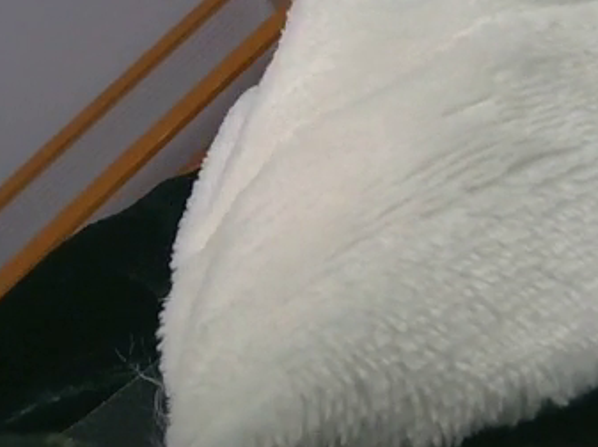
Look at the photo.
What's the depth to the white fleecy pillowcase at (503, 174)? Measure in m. 0.077 m
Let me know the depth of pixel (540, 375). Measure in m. 0.067 m
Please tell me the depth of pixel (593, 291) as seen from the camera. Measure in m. 0.070 m
